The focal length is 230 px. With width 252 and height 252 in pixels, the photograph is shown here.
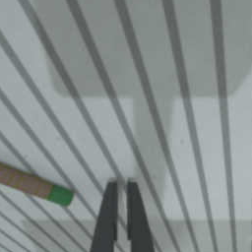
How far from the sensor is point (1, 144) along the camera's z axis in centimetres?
10.5

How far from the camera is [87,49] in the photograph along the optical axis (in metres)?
0.080

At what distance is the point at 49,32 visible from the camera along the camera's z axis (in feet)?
0.250

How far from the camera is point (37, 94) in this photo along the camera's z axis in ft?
0.295

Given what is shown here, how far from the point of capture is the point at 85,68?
8.4cm
